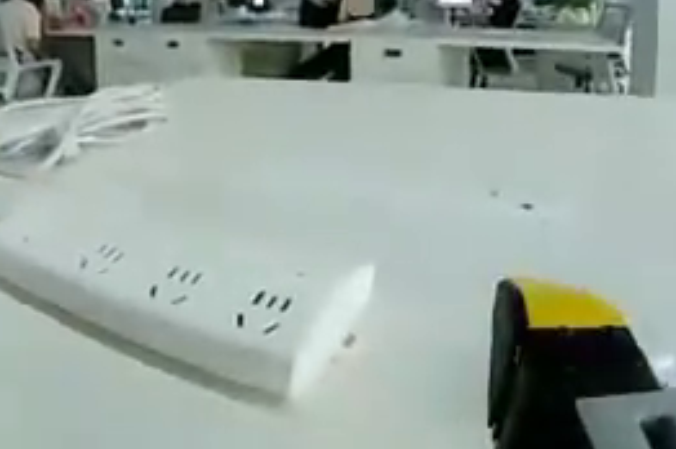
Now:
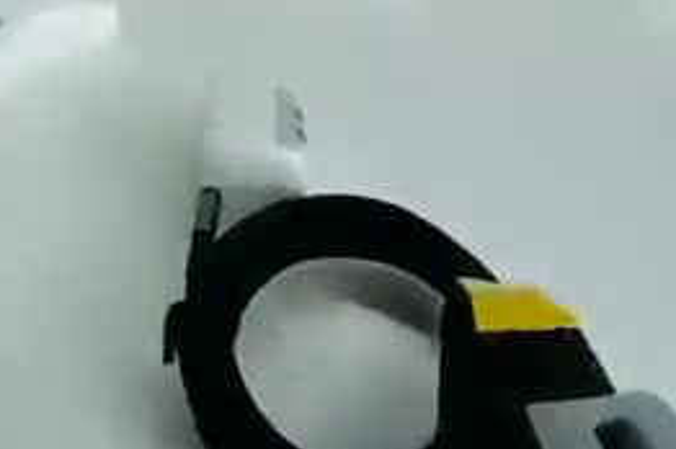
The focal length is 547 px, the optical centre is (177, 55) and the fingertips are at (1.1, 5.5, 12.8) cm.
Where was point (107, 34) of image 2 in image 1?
[366, 298]
